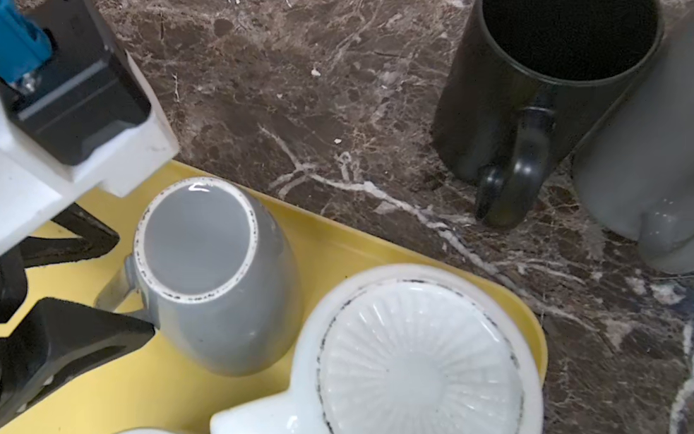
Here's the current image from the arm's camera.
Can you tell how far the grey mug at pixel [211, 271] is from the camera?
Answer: The depth is 18.0 centimetres.
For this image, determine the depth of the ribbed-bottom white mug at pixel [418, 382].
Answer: 18.3 centimetres from the camera.
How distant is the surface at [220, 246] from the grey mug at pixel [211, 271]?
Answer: It's about 1.0 centimetres.
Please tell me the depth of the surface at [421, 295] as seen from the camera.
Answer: Estimated at 19.4 centimetres.
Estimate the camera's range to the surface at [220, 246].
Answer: Roughly 18.5 centimetres.
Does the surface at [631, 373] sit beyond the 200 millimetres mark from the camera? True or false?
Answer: True
